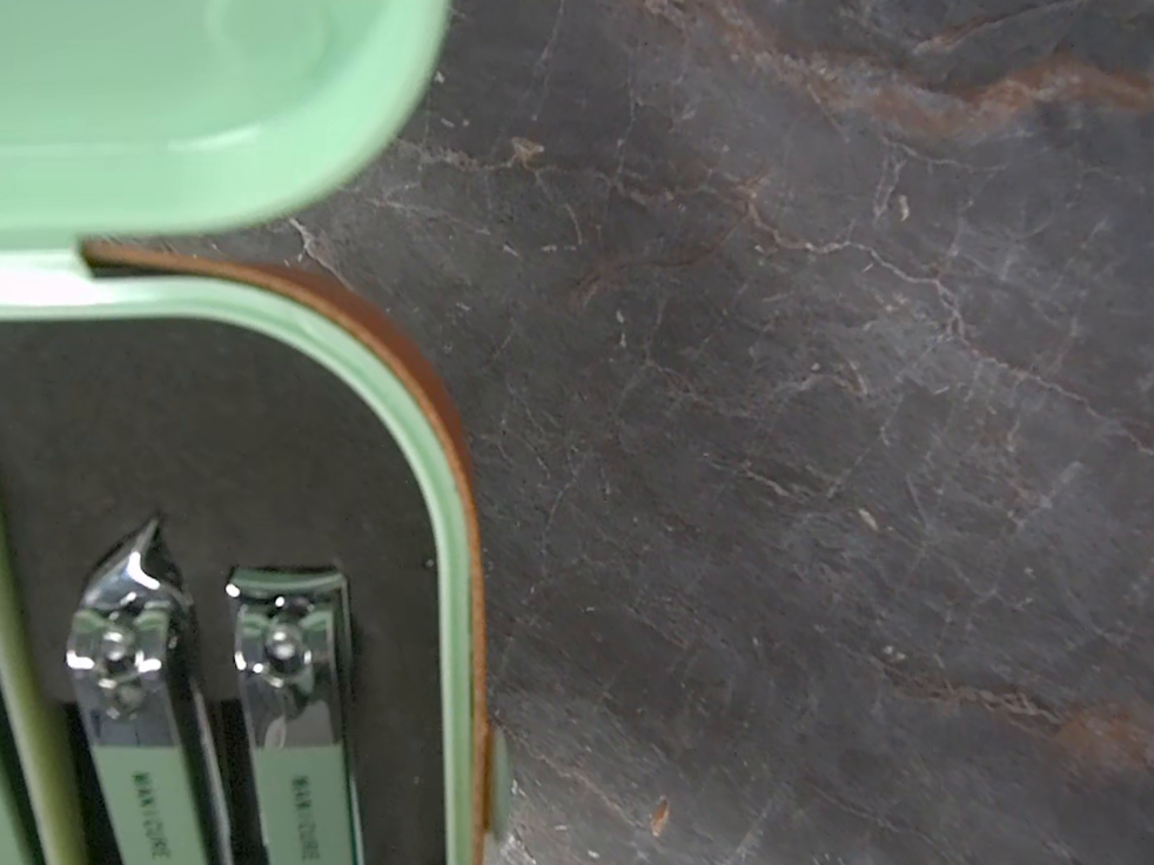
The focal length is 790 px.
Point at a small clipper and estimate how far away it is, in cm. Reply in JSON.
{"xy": [147, 730], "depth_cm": 8.9}
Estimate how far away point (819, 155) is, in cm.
15.8
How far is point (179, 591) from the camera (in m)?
0.09
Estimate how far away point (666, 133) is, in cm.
16.3
